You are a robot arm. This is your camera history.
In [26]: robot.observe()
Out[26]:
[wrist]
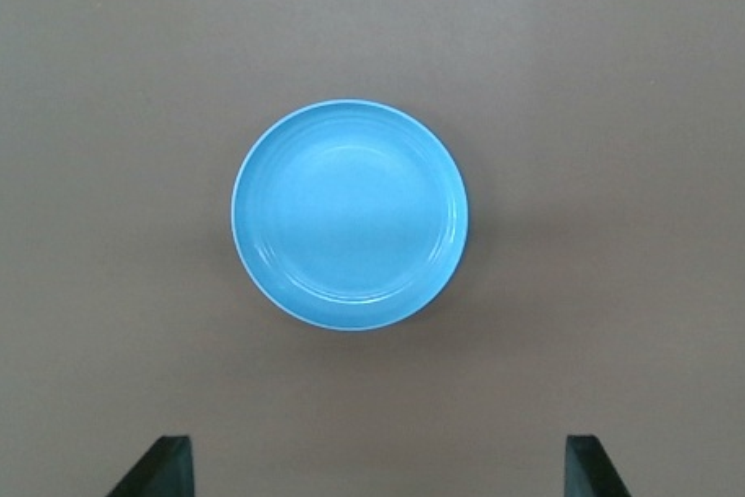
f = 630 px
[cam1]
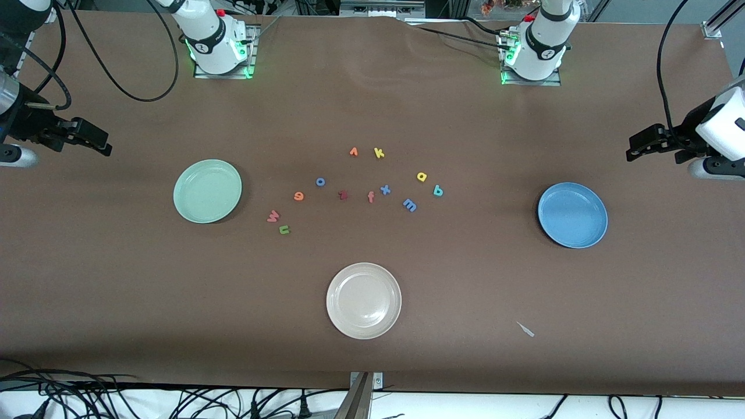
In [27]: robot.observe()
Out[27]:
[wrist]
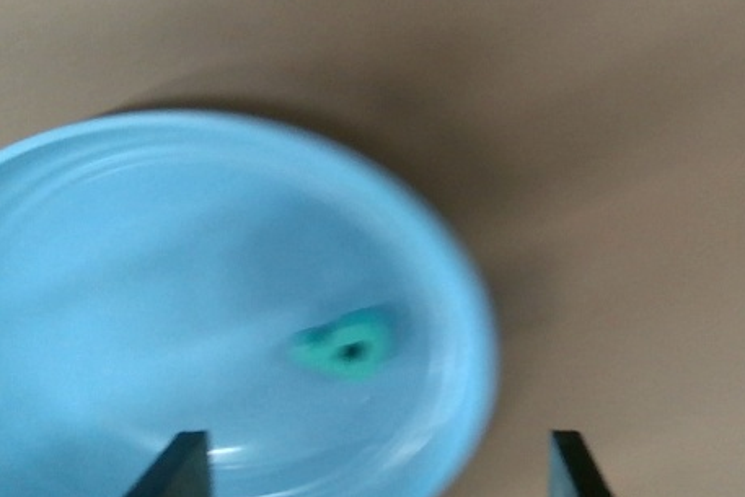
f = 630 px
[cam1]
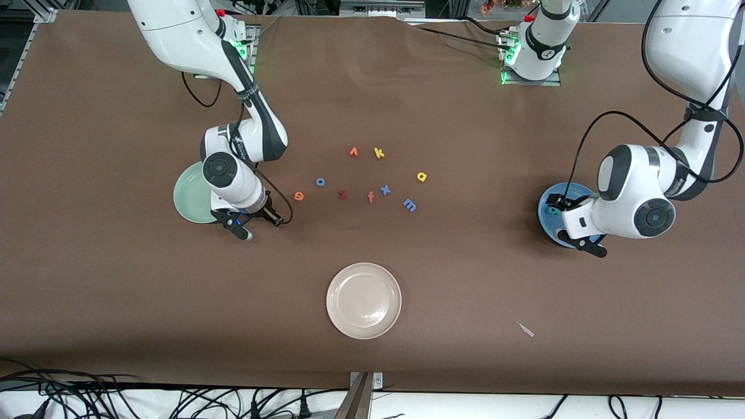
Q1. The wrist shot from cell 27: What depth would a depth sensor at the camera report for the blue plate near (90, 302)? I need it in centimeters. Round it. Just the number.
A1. 21

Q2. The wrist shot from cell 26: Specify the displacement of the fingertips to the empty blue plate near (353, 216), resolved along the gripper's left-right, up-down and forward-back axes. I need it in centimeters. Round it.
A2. 5 to the left, 2 up and 39 forward

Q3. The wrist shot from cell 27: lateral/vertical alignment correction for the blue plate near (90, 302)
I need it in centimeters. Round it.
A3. 10 to the left and 3 up

